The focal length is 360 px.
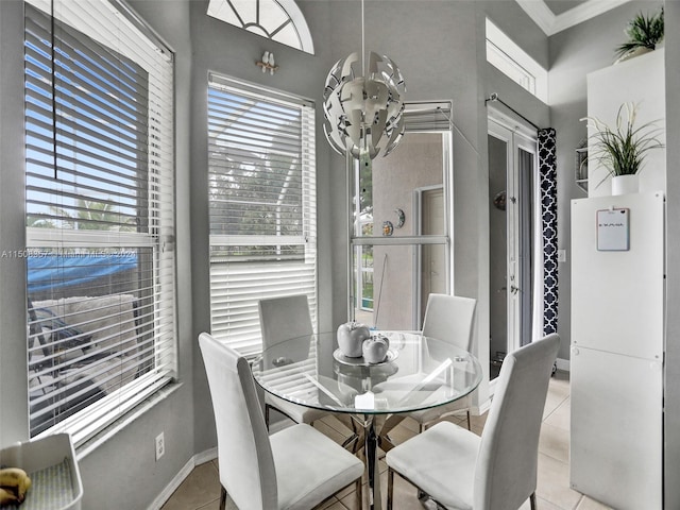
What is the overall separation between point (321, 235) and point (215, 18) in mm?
1576

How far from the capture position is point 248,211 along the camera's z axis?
2.49 metres

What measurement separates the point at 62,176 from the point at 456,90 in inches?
104

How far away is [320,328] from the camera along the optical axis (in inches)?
111

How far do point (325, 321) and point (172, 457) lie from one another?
132cm

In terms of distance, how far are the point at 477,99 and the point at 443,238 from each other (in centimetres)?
111

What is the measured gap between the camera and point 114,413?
1626mm

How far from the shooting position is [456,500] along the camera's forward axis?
4.25 ft

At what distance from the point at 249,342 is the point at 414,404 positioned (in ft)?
4.89

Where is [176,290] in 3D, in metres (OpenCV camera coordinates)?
(-0.96, 0.21, 2.11)

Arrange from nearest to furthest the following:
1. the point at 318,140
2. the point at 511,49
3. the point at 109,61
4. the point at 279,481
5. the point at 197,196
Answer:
the point at 279,481 → the point at 109,61 → the point at 197,196 → the point at 318,140 → the point at 511,49

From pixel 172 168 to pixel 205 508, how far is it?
6.14 ft

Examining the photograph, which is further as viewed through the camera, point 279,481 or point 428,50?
point 428,50

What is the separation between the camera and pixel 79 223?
148 cm

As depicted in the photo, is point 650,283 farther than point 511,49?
No

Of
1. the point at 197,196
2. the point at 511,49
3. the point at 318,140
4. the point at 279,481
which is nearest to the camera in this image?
the point at 279,481

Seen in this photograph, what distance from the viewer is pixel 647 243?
169 centimetres

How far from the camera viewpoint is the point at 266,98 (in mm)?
2553

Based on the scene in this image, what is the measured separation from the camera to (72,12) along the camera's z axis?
1422 mm

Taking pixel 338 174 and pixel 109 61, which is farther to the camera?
pixel 338 174

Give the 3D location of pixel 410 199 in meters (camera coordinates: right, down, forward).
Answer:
(0.58, -0.46, 2.94)

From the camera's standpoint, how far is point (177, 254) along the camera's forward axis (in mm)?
2105

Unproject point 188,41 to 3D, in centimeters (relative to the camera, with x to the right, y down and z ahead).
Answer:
(-92, -129, 217)
